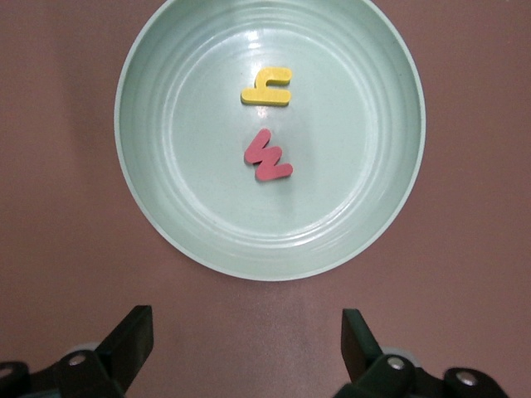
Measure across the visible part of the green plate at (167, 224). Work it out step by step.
Physical size ≈ 19.7 cm
Opposite edges: (115, 140), (424, 140)
Size in the image = 424 - 115 = 309 px
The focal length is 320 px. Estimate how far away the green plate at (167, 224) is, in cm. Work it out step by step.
Distance from the camera = focal length × physical size / size in the image = 320 × 19.7 / 309 = 20.4 cm
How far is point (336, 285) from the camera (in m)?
0.25
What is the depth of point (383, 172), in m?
0.23
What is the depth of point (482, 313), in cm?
26.0
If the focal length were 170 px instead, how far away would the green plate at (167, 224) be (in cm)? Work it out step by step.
Distance from the camera = focal length × physical size / size in the image = 170 × 19.7 / 309 = 10.8 cm
